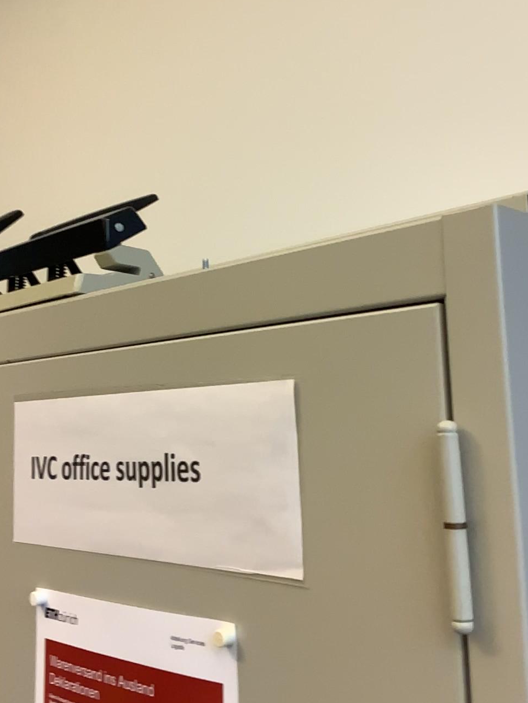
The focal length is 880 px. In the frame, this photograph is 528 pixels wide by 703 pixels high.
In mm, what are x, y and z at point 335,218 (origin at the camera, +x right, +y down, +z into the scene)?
(94, -175, 1143)

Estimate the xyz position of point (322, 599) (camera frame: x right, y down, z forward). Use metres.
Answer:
(0.03, 0.13, 0.46)

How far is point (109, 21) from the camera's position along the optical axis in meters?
1.56

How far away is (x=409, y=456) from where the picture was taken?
1.38 feet

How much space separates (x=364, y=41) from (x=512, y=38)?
0.22 meters

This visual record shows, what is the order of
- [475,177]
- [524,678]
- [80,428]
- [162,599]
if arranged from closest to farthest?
[524,678] < [162,599] < [80,428] < [475,177]

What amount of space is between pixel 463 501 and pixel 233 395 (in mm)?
159

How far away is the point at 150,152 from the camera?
145 centimetres

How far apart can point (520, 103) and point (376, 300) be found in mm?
628

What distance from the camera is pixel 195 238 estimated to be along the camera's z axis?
1348 mm

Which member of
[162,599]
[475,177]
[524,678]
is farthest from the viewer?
[475,177]

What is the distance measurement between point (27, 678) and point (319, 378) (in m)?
0.36

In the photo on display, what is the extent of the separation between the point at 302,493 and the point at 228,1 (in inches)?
41.7

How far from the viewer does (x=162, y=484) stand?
21.7 inches

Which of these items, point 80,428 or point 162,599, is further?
point 80,428

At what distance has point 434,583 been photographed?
1.34 feet

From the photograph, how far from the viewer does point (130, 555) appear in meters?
0.57

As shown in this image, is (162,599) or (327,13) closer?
(162,599)

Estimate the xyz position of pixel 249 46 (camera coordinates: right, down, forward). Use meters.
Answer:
(-0.02, -0.46, 1.29)

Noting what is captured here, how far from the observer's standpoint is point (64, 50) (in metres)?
1.66

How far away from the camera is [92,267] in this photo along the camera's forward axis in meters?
0.83

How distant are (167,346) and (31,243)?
0.36m
